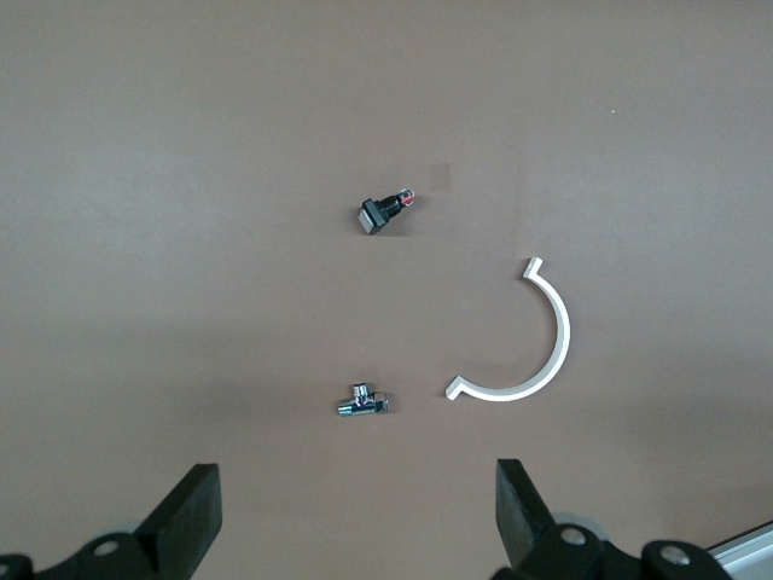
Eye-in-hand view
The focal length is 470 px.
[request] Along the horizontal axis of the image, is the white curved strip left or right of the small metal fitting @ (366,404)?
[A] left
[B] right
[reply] [B] right
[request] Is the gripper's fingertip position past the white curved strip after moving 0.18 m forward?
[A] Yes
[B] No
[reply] [B] No
